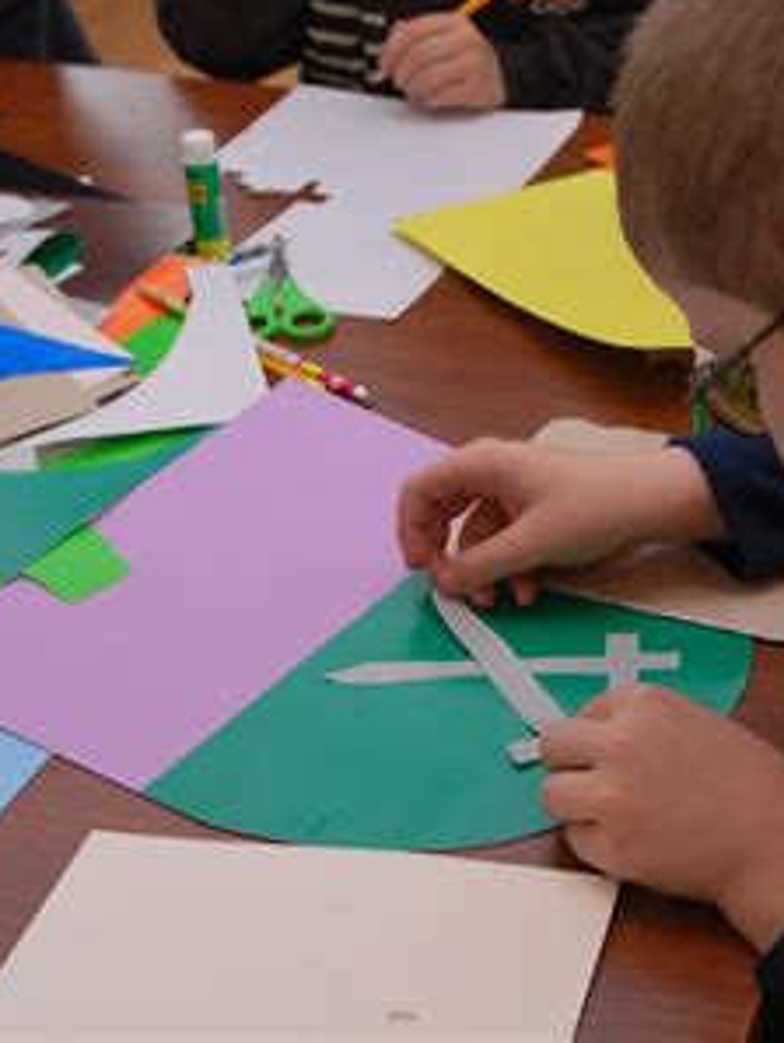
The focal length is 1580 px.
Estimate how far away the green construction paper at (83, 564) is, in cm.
81.1
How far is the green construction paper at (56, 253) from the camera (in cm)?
111.5
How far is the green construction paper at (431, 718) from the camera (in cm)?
70.2
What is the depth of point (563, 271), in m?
1.09
